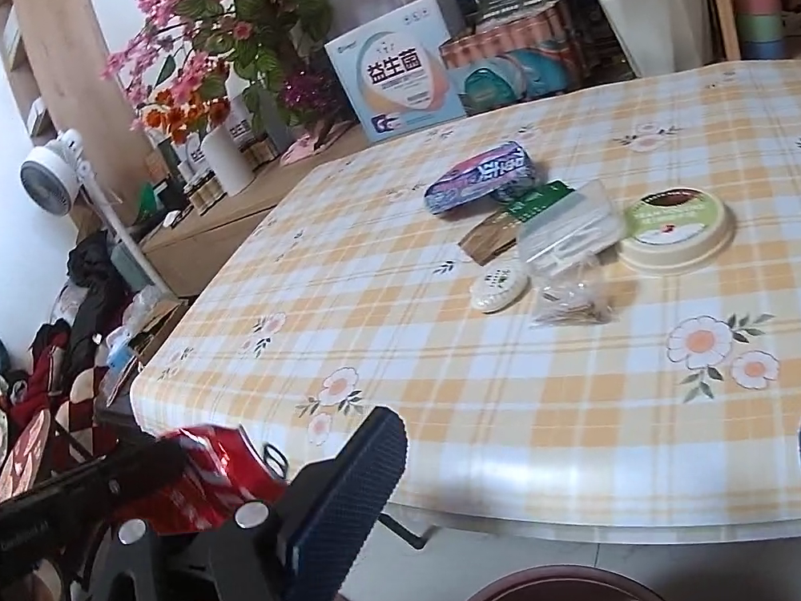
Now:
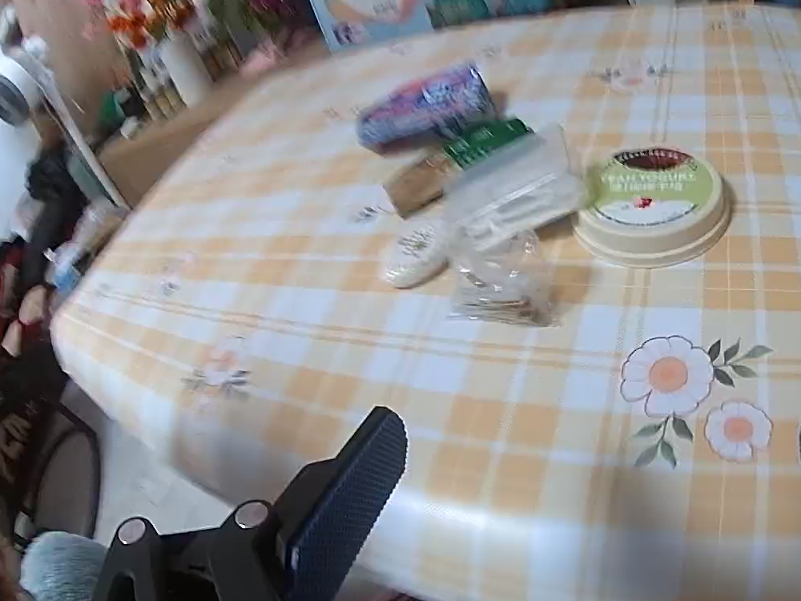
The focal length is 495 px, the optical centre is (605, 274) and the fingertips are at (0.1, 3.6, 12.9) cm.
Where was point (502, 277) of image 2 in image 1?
[572, 290]
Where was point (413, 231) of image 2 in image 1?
[495, 270]
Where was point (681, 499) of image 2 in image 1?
[720, 419]
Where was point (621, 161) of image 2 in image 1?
[648, 202]
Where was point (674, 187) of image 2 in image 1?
[690, 215]
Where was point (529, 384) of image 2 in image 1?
[600, 362]
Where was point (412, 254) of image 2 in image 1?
[498, 286]
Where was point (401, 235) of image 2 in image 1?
[486, 274]
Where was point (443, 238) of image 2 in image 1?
[519, 272]
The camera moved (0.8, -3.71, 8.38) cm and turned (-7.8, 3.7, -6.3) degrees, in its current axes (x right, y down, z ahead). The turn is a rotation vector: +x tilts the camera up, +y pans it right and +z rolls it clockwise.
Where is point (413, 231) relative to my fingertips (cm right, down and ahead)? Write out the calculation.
Match in image 1: (495, 270)
Lens distortion: too large to triangulate
Depth by eye ≈ 26.6 cm
Right of the camera ≈ -10.9 cm
Down from the camera ≈ -2.5 cm
Offset = (right, down, depth) - fingertips = (-10.9, -2.5, 26.6) - (0.1, 3.6, 12.9) = (-11.0, -6.1, 13.7) cm
Would the fingertips close on that exact spot? no
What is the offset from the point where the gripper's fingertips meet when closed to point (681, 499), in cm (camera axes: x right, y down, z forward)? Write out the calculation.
Match in image 1: (720, 419)
Lens distortion: noticeable, but triangulation still works here
With the camera's turn undone = (720, 419) rotated by (7.8, -3.7, 6.3) degrees = (672, 356)
Disparity in y = 356 - 499 = -143 px
Pixels from centre = 356 - 274 = 82 px
Depth = (focal length · move down - pixels from centre · move ahead) / disparity = (495 · (-3.71) - 82 · 8.38) / (-143) = (-1836.45 - 687.16) / (-143) = -2523.61 / (-143) = 17.6 cm
Right of the camera ≈ 3.0 cm
Down from the camera ≈ 8.8 cm
Offset = (right, down, depth) - fingertips = (3.0, 8.8, 17.6) - (0.1, 3.6, 12.9) = (2.9, 5.2, 4.7) cm
Would the fingertips close on that exact spot? no
